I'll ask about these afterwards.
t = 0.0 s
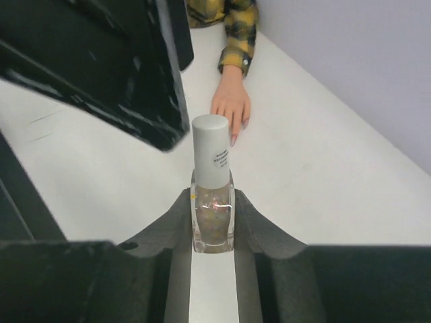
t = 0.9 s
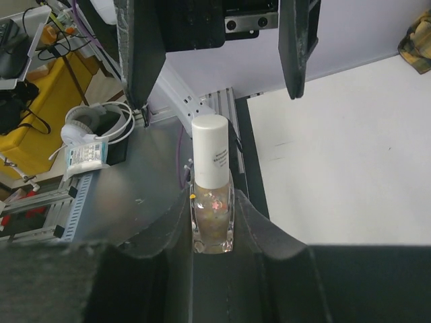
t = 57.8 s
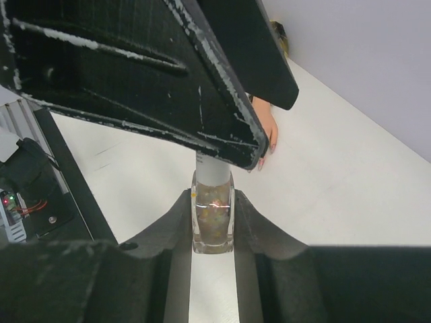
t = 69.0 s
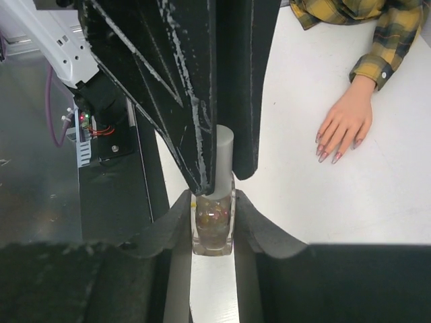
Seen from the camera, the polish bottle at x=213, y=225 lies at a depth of 0.121 m.
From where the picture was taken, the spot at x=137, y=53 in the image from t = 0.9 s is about 0.115 m away.
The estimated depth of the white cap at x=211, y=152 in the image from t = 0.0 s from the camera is 0.111 m.
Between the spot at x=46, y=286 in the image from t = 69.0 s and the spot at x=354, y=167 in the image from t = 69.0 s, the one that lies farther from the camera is the spot at x=354, y=167 in the image from t = 69.0 s.
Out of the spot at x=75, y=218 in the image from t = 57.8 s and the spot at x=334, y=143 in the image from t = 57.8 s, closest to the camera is the spot at x=75, y=218 in the image from t = 57.8 s.
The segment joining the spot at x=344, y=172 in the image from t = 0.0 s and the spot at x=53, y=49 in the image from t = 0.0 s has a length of 0.602 m.
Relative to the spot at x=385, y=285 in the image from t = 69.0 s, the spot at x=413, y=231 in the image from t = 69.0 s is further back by 0.446 m.
